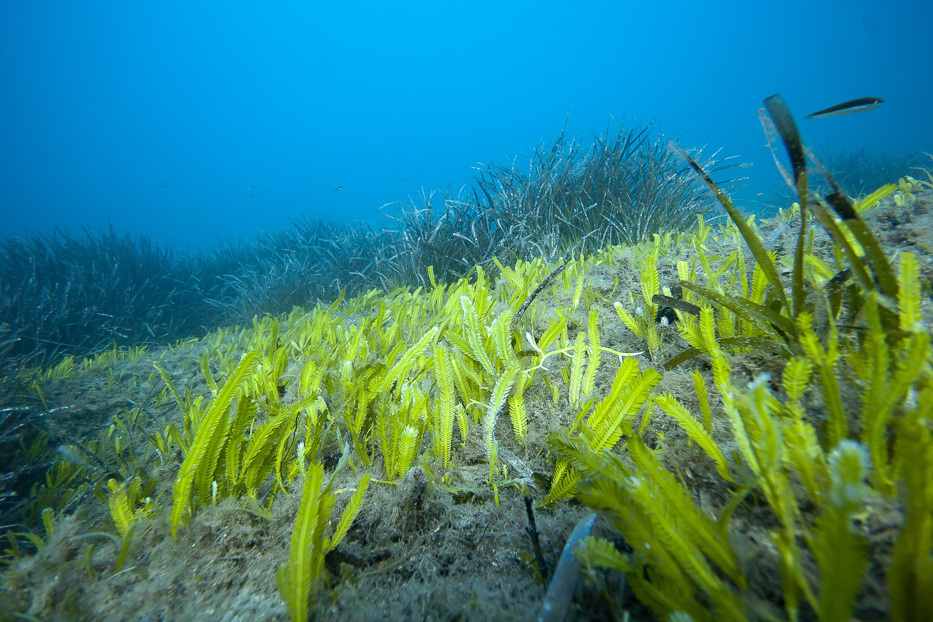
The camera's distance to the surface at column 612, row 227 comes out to 2.14 m.
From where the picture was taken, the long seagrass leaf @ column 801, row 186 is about 0.50 m away.
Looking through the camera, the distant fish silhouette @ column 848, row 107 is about 0.56 m away.
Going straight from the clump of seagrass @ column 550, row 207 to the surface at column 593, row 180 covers 0.30 m.
